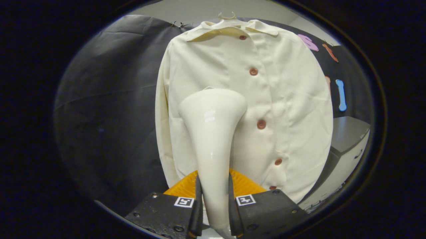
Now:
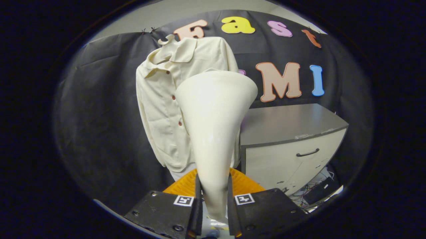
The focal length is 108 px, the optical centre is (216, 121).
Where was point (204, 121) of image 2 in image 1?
moved
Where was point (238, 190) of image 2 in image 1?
on the gripper
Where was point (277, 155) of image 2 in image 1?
out of view
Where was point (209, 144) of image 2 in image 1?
moved
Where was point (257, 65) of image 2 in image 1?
hidden
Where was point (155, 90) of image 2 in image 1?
[210, 51]
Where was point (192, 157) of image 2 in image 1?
hidden
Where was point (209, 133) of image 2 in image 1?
moved
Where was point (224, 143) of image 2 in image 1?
moved
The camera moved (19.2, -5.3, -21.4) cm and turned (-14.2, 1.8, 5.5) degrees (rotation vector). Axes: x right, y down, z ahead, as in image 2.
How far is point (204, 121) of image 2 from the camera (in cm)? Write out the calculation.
Same point in image 1: it moved, so can't triangulate
Depth by eye ≈ 10.4 cm
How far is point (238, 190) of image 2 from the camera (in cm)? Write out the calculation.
Same point in image 1: it moves with the camera, so can't triangulate
Depth by eye ≈ 7.8 cm
